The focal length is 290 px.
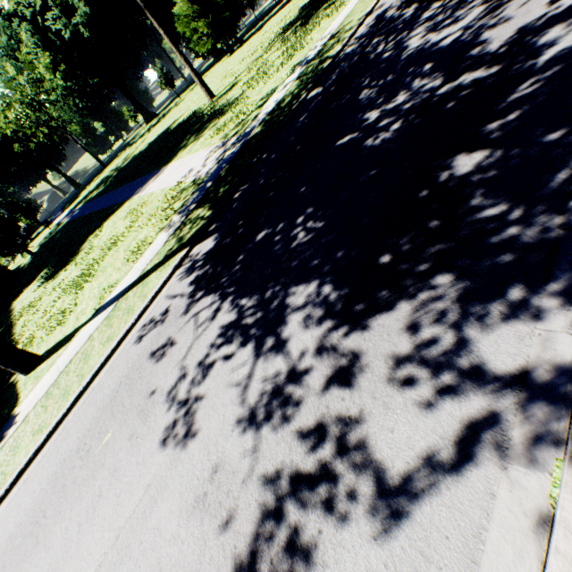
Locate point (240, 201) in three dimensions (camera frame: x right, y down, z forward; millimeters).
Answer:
(-1443, -2699, 9141)

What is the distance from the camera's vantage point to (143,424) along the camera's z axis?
17.9 ft

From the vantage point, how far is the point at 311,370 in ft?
13.4

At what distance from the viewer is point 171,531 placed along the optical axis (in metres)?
3.83

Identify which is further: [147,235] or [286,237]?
[147,235]

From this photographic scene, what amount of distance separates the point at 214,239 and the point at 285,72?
13643 millimetres

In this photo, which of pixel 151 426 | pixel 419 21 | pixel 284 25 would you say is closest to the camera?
pixel 151 426

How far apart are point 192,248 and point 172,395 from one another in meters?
4.95

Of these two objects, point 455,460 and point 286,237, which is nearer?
point 455,460

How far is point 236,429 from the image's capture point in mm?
4203

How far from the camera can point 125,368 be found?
706 cm

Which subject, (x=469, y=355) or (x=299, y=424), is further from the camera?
(x=299, y=424)

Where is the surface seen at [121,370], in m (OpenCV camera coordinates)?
(-4.08, 2.10, 7.11)

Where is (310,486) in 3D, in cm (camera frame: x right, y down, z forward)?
(28, 226, 322)

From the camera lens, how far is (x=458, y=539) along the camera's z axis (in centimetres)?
237

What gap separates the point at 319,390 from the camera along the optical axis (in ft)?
12.6

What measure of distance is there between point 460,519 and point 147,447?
15.7ft

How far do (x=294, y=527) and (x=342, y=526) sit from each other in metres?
0.56

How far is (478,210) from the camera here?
408cm

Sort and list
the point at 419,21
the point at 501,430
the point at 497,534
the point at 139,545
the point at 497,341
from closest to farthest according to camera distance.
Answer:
the point at 497,534
the point at 501,430
the point at 497,341
the point at 139,545
the point at 419,21

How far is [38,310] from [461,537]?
20672mm

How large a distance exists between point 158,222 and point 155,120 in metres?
63.7

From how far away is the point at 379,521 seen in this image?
272 centimetres
